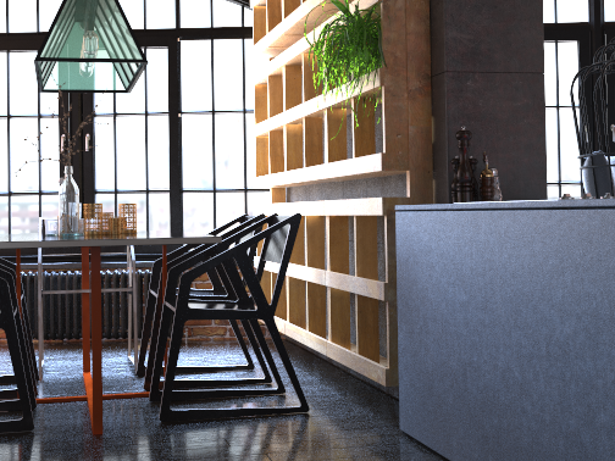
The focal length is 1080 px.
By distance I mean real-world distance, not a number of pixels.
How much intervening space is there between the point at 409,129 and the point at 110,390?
1998 mm

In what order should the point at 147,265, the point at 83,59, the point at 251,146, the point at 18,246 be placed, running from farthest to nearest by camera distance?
the point at 251,146, the point at 147,265, the point at 83,59, the point at 18,246

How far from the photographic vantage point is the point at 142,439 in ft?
13.2

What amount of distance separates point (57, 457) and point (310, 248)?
2.08 metres

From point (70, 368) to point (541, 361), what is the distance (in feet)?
12.0

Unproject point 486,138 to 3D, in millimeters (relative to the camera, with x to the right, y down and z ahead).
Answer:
(679, -350, 4077)

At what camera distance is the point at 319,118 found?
18.1ft

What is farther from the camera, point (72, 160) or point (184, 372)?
point (72, 160)

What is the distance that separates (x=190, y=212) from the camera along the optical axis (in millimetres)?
44396

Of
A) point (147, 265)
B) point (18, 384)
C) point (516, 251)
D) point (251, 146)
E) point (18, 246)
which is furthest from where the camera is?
point (251, 146)

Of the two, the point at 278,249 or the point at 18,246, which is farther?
the point at 278,249

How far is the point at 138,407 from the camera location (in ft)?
15.3

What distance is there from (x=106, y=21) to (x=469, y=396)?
89.1 inches

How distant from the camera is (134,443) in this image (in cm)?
396

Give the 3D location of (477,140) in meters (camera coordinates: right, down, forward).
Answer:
(0.64, -0.34, 4.07)

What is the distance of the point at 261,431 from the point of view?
412cm

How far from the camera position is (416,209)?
376 centimetres

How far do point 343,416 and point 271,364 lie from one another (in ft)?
2.11

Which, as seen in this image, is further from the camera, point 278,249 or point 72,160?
point 72,160

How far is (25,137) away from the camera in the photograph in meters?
43.0

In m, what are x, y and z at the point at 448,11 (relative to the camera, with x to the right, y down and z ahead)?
(0.53, -0.83, 4.04)

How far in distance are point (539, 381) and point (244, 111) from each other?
4.60m

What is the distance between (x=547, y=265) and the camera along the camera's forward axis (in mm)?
2761
